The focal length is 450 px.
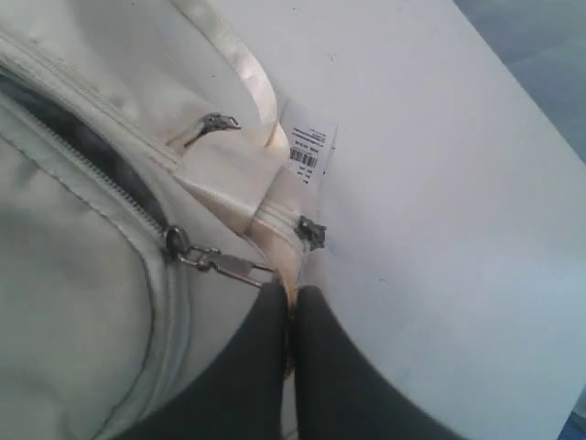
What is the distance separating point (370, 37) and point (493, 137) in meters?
0.16

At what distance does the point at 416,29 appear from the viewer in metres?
0.41

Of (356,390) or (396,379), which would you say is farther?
(396,379)

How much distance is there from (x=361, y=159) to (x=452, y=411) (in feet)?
0.79

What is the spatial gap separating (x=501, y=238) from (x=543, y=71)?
0.18 meters

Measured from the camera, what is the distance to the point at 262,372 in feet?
0.25

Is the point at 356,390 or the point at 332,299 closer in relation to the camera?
the point at 356,390

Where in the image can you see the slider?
(173, 243)

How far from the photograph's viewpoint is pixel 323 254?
36.9cm

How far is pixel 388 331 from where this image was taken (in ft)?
1.27

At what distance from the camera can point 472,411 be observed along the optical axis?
41.6 cm

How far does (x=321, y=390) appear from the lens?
72 mm

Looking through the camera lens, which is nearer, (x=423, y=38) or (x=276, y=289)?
(x=276, y=289)

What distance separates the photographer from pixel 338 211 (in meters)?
0.37

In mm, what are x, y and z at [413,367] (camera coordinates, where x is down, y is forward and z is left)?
(146, 395, -106)

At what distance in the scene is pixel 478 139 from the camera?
1.402 feet

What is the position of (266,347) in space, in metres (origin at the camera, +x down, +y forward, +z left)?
(0.028, 0.085, 0.005)

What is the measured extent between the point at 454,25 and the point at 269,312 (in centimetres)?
40.4

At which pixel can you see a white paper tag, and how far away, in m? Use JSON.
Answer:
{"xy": [307, 151], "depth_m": 0.364}
